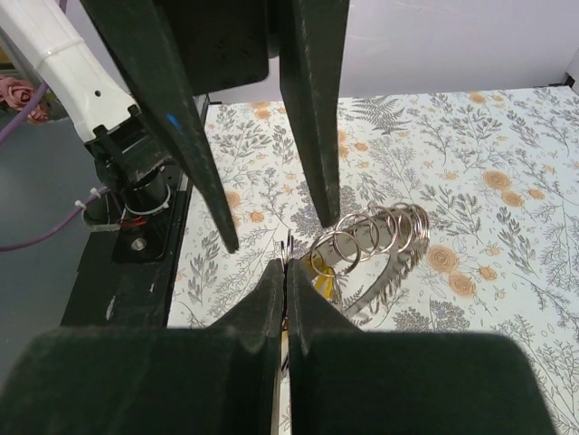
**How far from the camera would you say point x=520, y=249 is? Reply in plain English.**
Depth: 45.0cm.

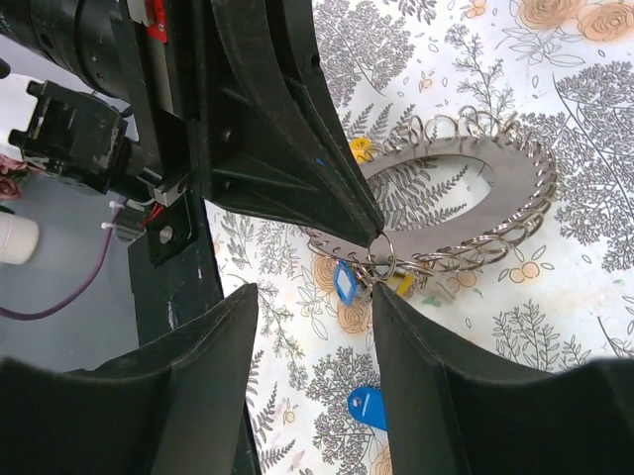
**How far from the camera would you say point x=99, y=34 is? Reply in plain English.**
Depth: 14.3cm.

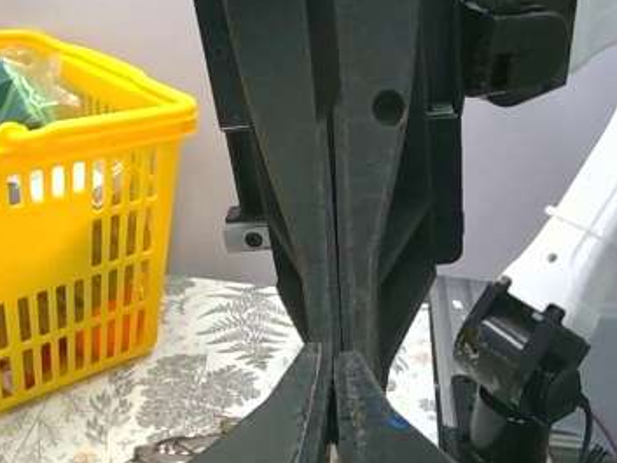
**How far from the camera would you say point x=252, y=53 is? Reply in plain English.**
Depth: 17.7cm.

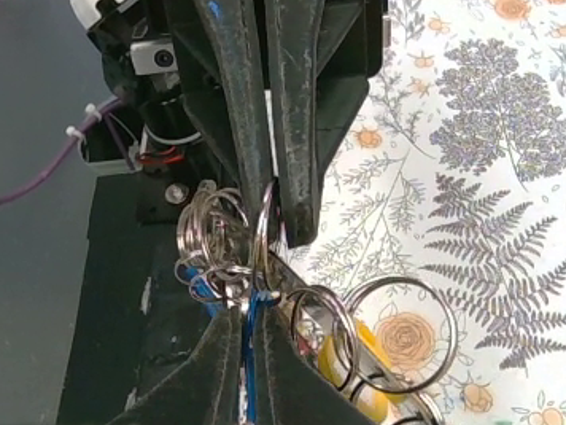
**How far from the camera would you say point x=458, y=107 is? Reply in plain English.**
Depth: 51.4cm.

